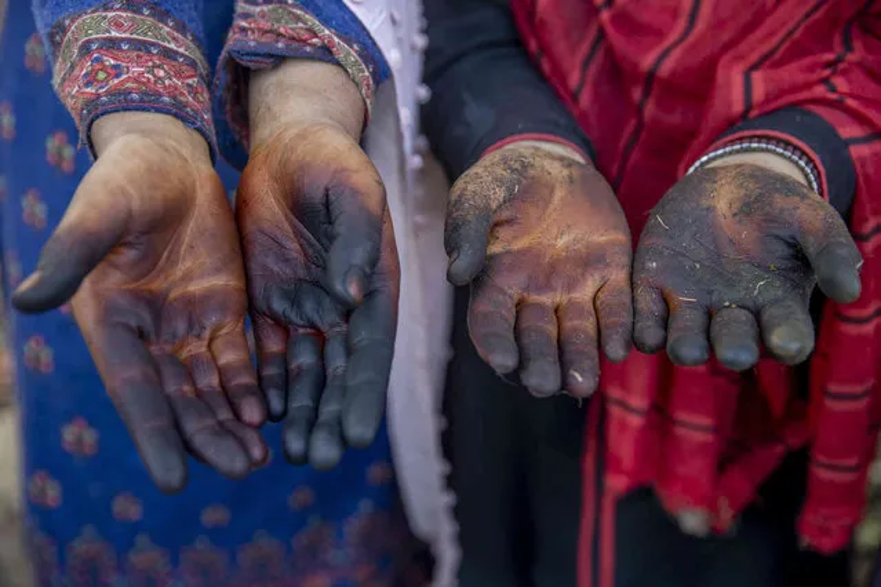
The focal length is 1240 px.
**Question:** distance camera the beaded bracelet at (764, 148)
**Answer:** Estimated at 24.7 in.

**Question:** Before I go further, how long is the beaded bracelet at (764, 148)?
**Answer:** Roughly 2.4 in.

